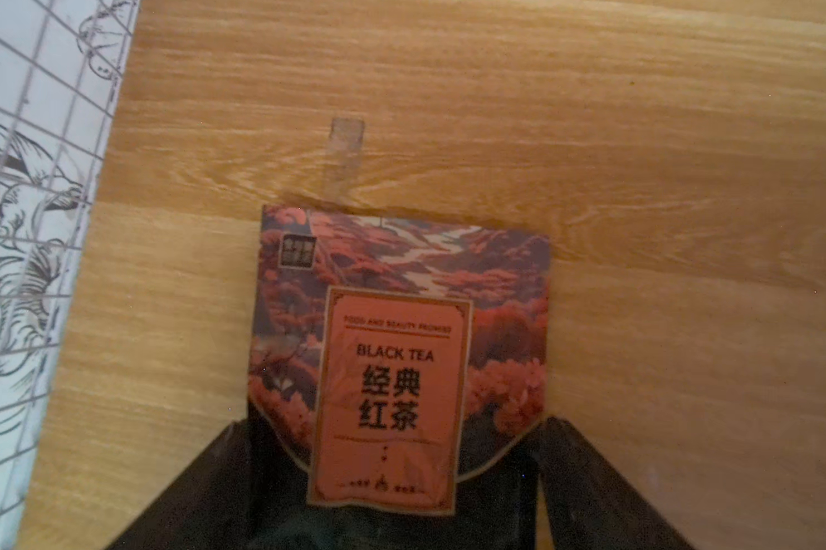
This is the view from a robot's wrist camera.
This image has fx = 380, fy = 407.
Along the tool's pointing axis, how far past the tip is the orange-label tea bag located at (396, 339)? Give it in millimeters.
13 mm
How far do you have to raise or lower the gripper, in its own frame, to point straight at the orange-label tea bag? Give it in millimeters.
up 21 mm
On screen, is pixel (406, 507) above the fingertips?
no
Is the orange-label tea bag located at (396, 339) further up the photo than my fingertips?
yes
